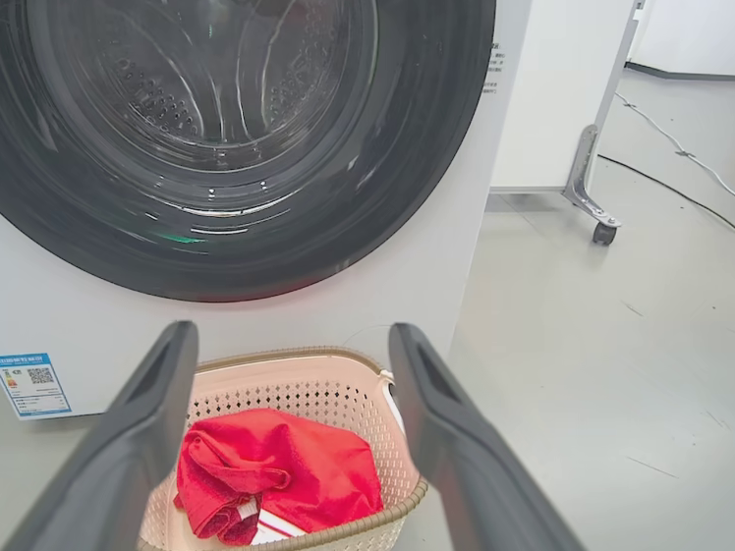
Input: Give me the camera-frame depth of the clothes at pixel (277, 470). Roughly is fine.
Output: ~46 centimetres.
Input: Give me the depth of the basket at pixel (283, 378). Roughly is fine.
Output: ~55 centimetres.
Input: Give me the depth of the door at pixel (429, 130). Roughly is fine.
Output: ~44 centimetres.
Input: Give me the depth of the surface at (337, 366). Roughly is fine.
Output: ~56 centimetres.
